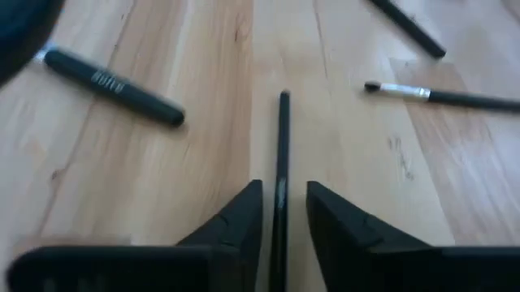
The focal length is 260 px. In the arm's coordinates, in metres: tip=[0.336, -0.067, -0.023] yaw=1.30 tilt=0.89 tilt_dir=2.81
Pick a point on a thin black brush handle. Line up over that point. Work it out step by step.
Thin black brush handle: pixel (283, 139)
Where the gripper would land: (286, 194)
Offset right in the image ~ -0.001 m
Offset up in the image ~ 0.022 m
Image right, in the arm's axes = (cos(yaw), sin(yaw)) = (cos(1.30), sin(1.30)) = (0.267, 0.964)
Image up, in the arm's axes = (-sin(yaw), cos(yaw)) = (-0.964, 0.267)
Move = offset right * image right + offset up * image up = -0.001 * (0.267, 0.964) + 0.022 * (-0.964, 0.267) = (-0.021, 0.005) m
Goal = tip + move = (0.336, -0.067) + (-0.021, 0.005) = (0.315, -0.062) m
Length of the move = sqrt((-0.021)**2 + 0.005**2) = 0.022 m
Already lined up (within 0.02 m)? 0.022 >= 0.02, so no
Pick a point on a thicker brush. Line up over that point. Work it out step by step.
Thicker brush: pixel (113, 85)
Where the gripper would land: (286, 194)
Offset right in the image ~ -0.075 m
Offset up in the image ~ 0.041 m
Image right, in the arm's axes = (cos(yaw), sin(yaw)) = (cos(1.30), sin(1.30)) = (0.267, 0.964)
Image up, in the arm's axes = (-sin(yaw), cos(yaw)) = (-0.964, 0.267)
Move = offset right * image right + offset up * image up = -0.075 * (0.267, 0.964) + 0.041 * (-0.964, 0.267) = (-0.060, -0.061) m
Goal = tip + move = (0.336, -0.067) + (-0.060, -0.061) = (0.276, -0.128) m
Length of the move = sqrt((-0.060)**2 + (-0.061)**2) = 0.086 m
Already lined up (within 0.02 m)? 0.086 >= 0.02, so no
